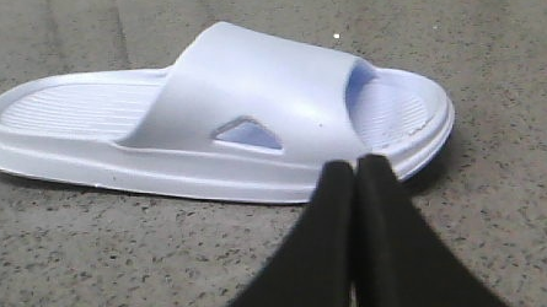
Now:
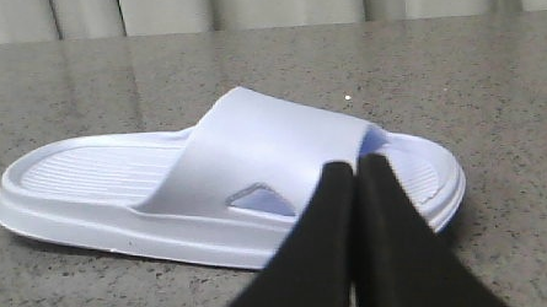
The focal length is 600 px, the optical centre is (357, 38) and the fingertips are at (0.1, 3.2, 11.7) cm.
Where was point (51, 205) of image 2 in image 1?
[32, 141]
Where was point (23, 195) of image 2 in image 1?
[4, 132]
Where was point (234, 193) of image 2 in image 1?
[219, 126]
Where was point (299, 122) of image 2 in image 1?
[285, 58]
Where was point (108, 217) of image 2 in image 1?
[91, 153]
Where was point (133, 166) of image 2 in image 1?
[115, 103]
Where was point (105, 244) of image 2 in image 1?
[88, 180]
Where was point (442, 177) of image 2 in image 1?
[431, 110]
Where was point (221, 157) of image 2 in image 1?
[205, 92]
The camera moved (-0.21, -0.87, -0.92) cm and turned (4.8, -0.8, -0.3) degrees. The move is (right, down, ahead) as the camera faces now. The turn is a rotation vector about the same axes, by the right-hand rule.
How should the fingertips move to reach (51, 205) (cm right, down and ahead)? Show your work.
In image 1: (32, 141)
Lens distortion: small, but the shift is too small to rely on once the turn is undone
Depth by eye: about 29.0 cm
Right of the camera: about -14.6 cm
Down from the camera: about 8.0 cm
From the fingertips = (right, down, depth) - fingertips = (-14.6, 8.0, 29.0) - (0.1, 3.2, 11.7) = (-14.7, 4.8, 17.3) cm
Would closing now pinch that exact spot? no
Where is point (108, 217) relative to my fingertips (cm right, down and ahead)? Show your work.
In image 1: (91, 153)
Lens distortion: small
Without the rotation = (91, 153) rotated by (-4.8, 0.8, 0.3) degrees = (95, 204)
Disparity in x = 95 - 108 = -13 px
Pixels from centre = 95 - 357 = -262 px
Depth = (focal length * move right - pixels from centre * move ahead) / disparity = (600 * (-0.21) - (-262) * (-0.92)) / (-13) = (-126 - 241.04) / (-13) = -367.04 / (-13) = 28.2 cm
Right of the camera: about -11.6 cm
Down from the camera: about 8.3 cm
From the fingertips = (right, down, depth) - fingertips = (-11.6, 8.3, 28.2) - (0.1, 3.2, 11.7) = (-11.7, 5.1, 16.5) cm
Would closing now pinch that exact spot? no
